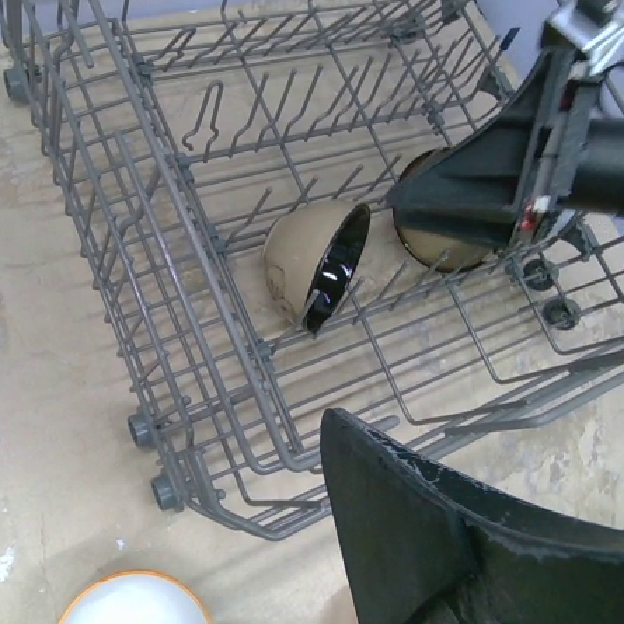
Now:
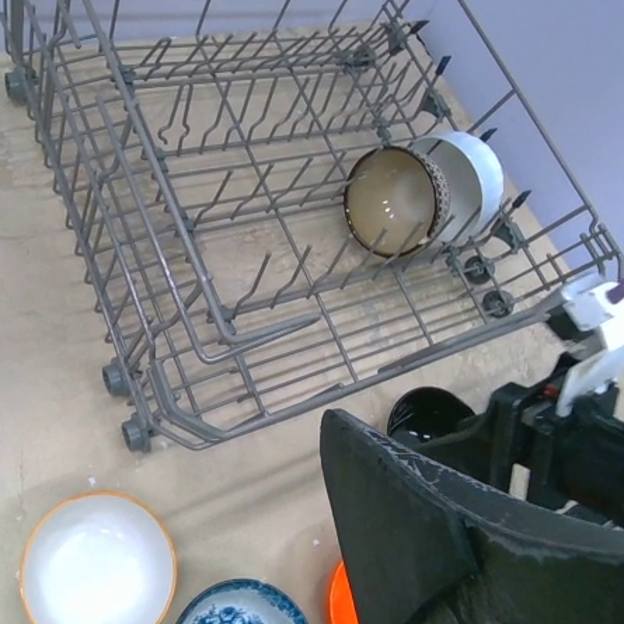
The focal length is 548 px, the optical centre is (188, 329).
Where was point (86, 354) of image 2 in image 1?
[108, 398]
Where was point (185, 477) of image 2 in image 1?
[221, 533]
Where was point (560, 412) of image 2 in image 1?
out of view
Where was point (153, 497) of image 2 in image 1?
[187, 557]
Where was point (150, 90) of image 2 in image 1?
[170, 79]
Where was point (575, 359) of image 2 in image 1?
out of view
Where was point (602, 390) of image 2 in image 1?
out of view
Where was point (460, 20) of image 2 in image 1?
out of view
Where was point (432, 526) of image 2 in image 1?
on the gripper
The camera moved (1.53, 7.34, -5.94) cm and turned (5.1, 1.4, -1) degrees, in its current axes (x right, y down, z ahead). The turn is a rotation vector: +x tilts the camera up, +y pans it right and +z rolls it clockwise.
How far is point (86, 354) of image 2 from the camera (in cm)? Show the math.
Same point in image 1: (108, 398)
Lens distortion: small
Without the rotation = (108, 398) rotated by (-5.1, -1.4, 1) degrees = (91, 447)
Parallax in y = 447 − 354 = 93 px
Pixels from centre = 447 − 329 = 118 px
Depth = (focal length × move down − pixels from centre × move ahead) ÷ parallax = (548 × 7.34 − 118 × (-5.94)) ÷ 93 = (4022.32 − (-700.92)) ÷ 93 = 4723.24 ÷ 93 = 50.8 cm
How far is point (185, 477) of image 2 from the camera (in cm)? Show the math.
Same point in image 1: (221, 533)
Lens distortion: small
Without the rotation = (221, 533) rotated by (-5.1, -1.4, 1) degrees = (204, 591)
Parallax in y = 591 − 477 = 114 px
Pixels from centre = 591 − 329 = 262 px
Depth = (focal length × move down − pixels from centre × move ahead) ÷ parallax = (548 × 7.34 − 262 × (-5.94)) ÷ 114 = (4022.32 − (-1556.28)) ÷ 114 = 5578.6 ÷ 114 = 48.9 cm
